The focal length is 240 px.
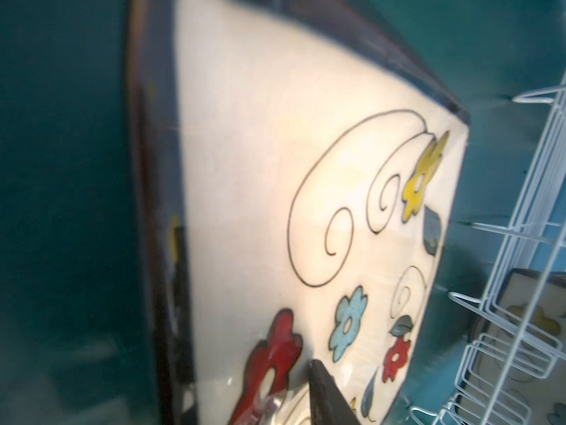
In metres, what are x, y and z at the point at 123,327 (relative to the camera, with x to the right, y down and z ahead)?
(-0.052, 0.035, 0.071)

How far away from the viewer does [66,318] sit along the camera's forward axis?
61 mm

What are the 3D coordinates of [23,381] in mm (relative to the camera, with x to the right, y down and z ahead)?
(-74, 44, 56)

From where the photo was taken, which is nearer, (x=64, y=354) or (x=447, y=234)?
(x=64, y=354)

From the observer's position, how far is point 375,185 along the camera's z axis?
104 mm

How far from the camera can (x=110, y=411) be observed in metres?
0.072

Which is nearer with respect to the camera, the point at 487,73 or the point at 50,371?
the point at 50,371

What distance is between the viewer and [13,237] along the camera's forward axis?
5.2 centimetres

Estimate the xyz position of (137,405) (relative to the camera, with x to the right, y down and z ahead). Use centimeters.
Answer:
(-5.4, 6.7, 7.8)

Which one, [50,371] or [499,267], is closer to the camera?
[50,371]

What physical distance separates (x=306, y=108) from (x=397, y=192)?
7.5 centimetres

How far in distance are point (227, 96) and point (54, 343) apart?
3.15 inches

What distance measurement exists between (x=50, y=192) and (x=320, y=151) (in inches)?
2.85

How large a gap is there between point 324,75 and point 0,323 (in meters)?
0.104

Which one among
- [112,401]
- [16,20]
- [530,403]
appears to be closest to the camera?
[16,20]

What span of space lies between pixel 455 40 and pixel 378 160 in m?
0.080

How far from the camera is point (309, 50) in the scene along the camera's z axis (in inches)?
2.49

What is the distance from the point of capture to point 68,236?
5.8cm

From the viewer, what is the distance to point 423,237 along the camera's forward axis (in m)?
0.167

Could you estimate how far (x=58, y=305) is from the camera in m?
0.059

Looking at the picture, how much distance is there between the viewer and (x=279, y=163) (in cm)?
6.4

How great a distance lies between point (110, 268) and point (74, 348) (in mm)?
25

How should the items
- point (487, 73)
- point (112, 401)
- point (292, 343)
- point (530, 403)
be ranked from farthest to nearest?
point (530, 403)
point (487, 73)
point (292, 343)
point (112, 401)
